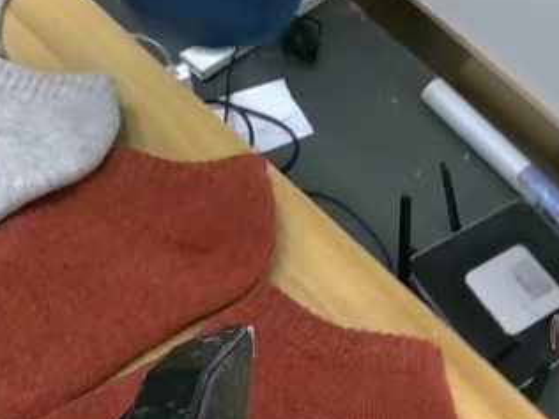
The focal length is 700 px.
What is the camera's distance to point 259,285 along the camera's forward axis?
24.7cm

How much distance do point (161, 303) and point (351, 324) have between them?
0.067 metres

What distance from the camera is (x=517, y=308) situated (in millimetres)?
926

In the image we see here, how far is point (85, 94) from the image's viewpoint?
0.287 meters

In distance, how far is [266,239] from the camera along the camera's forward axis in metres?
0.253

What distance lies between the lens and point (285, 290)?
0.251 meters

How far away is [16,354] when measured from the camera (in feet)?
0.763

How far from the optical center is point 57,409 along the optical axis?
22.0 cm

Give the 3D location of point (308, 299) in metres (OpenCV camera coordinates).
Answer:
(0.011, 0.033, 0.250)

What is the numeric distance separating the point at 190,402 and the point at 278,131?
1090 mm

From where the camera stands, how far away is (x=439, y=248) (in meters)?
0.978

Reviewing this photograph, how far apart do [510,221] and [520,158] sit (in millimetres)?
128

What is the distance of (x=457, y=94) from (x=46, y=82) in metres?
0.954

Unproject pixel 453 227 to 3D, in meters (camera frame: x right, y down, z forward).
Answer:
(0.262, 0.027, 1.019)

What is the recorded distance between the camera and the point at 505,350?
893mm

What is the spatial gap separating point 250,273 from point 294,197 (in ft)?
0.135

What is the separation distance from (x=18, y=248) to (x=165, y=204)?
0.054 meters

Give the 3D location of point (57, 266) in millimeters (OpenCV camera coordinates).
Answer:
(-78, 20, 251)
